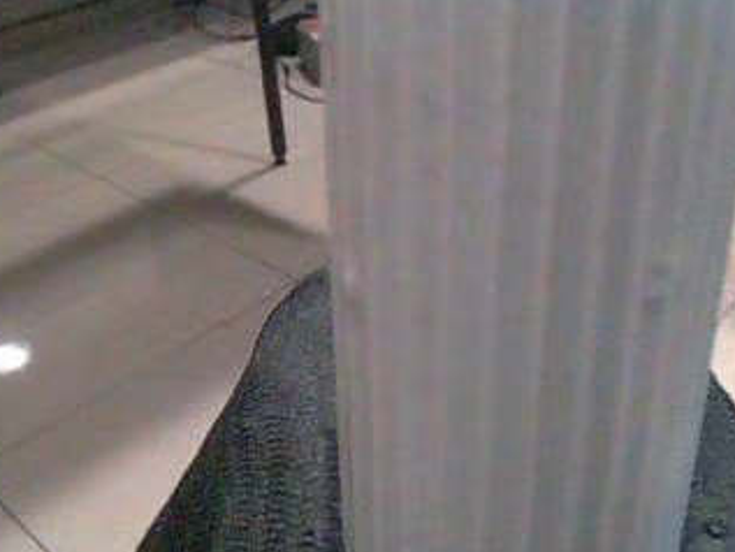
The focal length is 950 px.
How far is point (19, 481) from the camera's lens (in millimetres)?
1091

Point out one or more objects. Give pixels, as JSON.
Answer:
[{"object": "ribbed pole", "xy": [525, 163]}]

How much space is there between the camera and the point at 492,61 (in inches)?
2.24

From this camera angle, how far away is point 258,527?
0.062 metres

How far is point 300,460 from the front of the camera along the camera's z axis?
0.211 feet
